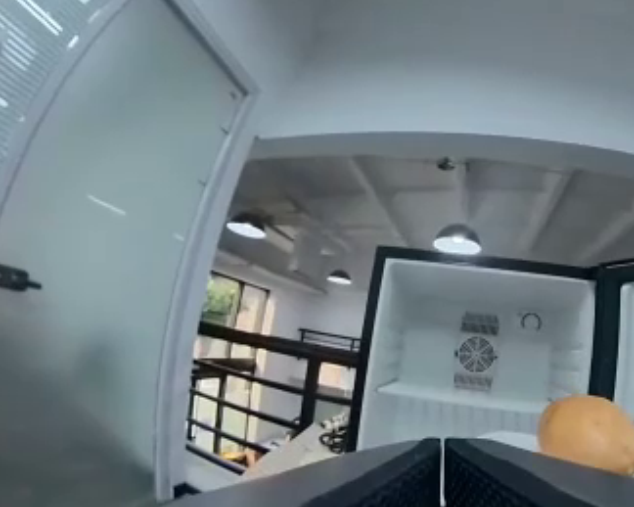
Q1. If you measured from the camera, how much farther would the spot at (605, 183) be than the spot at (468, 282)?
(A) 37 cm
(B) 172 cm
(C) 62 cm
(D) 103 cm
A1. (B)

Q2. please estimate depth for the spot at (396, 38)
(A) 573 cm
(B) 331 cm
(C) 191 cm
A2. (C)

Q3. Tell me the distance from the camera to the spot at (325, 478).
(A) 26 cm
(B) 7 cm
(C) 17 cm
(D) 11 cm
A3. (B)

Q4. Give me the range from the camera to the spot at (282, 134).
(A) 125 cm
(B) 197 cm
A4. (B)

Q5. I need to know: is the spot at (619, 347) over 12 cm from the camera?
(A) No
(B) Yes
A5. (B)

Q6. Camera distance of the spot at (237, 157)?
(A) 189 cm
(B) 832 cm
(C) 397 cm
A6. (A)

